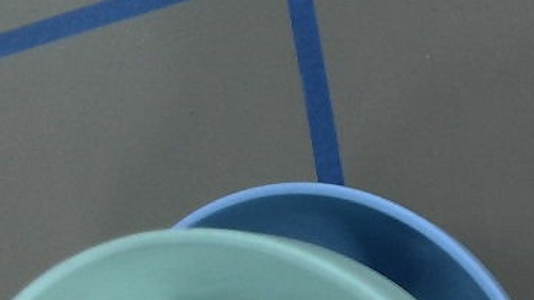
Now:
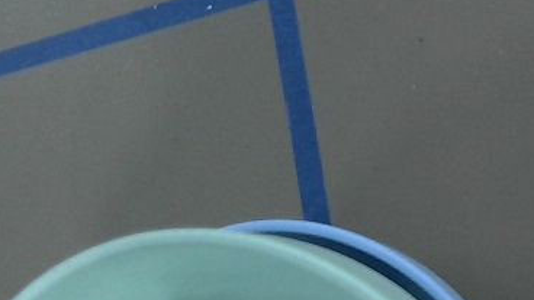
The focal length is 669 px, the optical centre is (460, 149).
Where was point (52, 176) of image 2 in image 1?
[69, 150]
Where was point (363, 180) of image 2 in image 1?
[379, 150]
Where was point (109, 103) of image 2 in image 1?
[125, 78]
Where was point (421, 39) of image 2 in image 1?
[436, 10]
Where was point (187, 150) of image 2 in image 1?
[203, 123]
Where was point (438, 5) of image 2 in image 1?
out of view
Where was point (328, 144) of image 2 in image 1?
[344, 115]
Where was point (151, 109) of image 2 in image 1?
[167, 83]
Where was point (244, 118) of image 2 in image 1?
[259, 90]
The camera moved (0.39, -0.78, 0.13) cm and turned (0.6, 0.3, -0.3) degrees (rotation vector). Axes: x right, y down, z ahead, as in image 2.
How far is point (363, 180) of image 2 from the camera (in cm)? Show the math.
Same point in image 1: (379, 150)
Lens distortion: small
Without the rotation = (379, 150) rotated by (-0.6, -0.3, 0.3) degrees = (375, 157)
Shift in y = 157 − 180 = -23 px
Pixels from centre = 157 − 149 = 8 px
Depth = (focal length × move down − pixels from centre × move ahead) / shift = (669 × (-0.78) − 8 × 0.13) / (-23) = (-521.82 − 1.04) / (-23) = -522.86 / (-23) = 22.7 cm
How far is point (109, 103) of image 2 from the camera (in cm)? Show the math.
Same point in image 1: (125, 78)
Lens distortion: small
Without the rotation = (125, 78) rotated by (-0.6, -0.3, 0.3) degrees = (121, 83)
Shift in y = 83 − 103 = -20 px
Pixels from centre = 83 − 149 = -66 px
Depth = (focal length × move down − pixels from centre × move ahead) / shift = (669 × (-0.78) − (-66) × 0.13) / (-20) = (-521.82 − (-8.58)) / (-20) = -513.24 / (-20) = 25.7 cm
